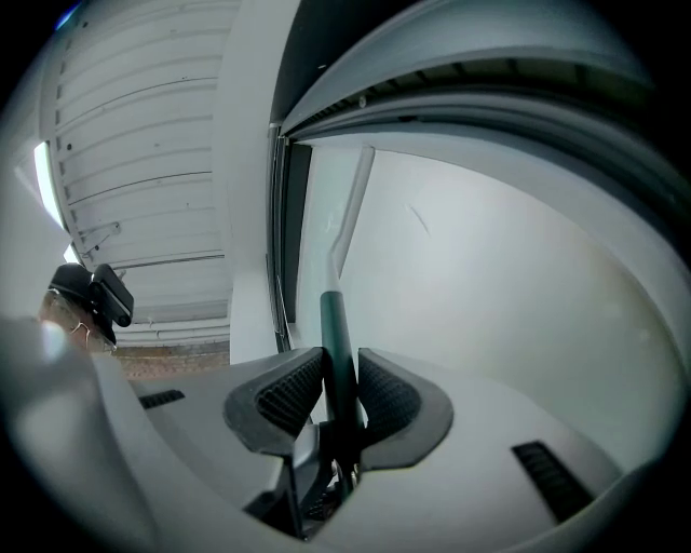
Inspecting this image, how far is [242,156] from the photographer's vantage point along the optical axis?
0.762 metres

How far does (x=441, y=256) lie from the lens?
0.147 m

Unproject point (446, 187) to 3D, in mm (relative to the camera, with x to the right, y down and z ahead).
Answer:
(101, -83, 133)

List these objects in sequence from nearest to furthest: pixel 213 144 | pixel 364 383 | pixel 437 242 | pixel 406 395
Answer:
pixel 406 395 → pixel 364 383 → pixel 437 242 → pixel 213 144

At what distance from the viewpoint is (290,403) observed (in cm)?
6.3

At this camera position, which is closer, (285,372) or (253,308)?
(285,372)

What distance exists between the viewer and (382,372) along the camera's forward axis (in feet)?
0.237

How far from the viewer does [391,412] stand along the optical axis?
63 millimetres

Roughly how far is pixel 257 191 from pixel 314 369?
3.743ft

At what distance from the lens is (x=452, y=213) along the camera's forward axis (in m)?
0.134

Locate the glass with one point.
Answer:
[496, 282]

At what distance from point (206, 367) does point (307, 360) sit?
2.038 m

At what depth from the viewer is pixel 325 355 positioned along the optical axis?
0.322 ft

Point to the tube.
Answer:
(351, 205)

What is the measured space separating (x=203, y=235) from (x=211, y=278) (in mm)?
420

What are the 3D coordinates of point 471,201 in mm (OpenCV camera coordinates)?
(119, -65, 121)

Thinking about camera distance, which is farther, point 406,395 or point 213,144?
point 213,144

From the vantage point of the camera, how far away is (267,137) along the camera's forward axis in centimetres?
74.5

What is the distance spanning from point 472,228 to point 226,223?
49.54 inches
